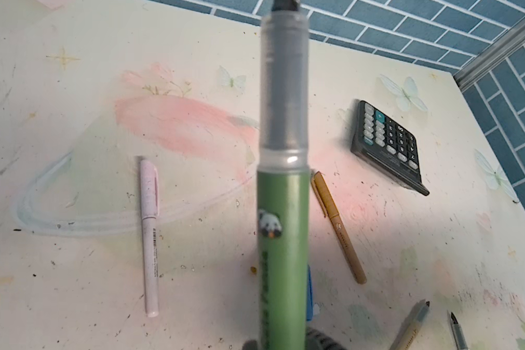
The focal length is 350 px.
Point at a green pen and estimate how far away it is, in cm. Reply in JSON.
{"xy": [283, 172], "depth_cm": 7.2}
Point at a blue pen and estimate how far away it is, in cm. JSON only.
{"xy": [456, 327], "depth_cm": 45.1}
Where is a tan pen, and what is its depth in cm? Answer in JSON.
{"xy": [331, 213], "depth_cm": 43.8}
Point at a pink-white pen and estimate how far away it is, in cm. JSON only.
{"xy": [148, 172], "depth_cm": 34.9}
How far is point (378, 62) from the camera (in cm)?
68.4
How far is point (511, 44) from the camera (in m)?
0.758
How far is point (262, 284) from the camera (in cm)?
7.6
